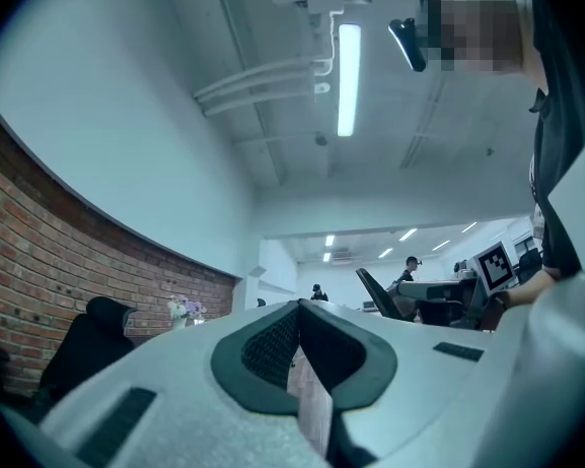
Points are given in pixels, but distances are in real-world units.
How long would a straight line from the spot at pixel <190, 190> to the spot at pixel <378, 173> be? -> 3084 mm
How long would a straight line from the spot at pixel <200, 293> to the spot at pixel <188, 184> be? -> 1095 mm
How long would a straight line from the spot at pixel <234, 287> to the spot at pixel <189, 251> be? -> 1133 mm
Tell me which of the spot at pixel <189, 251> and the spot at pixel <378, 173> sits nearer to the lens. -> the spot at pixel <189, 251>
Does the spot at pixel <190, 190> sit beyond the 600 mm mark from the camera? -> yes
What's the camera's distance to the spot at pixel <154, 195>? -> 837 mm
